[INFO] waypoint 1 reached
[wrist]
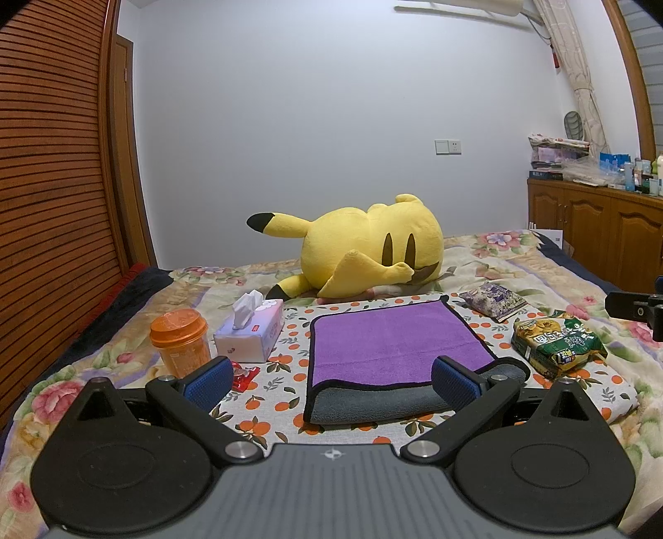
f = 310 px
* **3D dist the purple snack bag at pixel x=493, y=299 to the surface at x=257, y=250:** 155.1cm
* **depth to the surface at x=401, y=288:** 81.0cm
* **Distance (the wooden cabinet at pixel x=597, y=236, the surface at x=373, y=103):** 145.2cm
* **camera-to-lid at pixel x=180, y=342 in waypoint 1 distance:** 34.6cm
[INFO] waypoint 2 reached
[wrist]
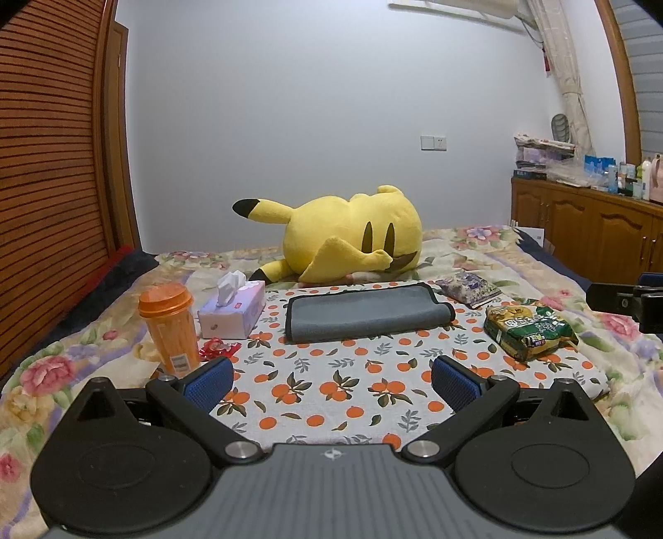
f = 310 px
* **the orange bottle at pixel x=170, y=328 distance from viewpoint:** 37.0cm
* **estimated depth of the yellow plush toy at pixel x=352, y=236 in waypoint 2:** 79.6cm
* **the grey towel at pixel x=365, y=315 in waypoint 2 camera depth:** 54.4cm
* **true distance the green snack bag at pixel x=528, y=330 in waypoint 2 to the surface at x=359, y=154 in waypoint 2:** 157.6cm
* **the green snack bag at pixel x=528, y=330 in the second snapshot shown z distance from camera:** 41.5cm
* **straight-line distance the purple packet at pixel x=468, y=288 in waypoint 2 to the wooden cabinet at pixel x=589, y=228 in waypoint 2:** 113.8cm
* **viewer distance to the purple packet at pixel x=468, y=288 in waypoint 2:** 61.4cm
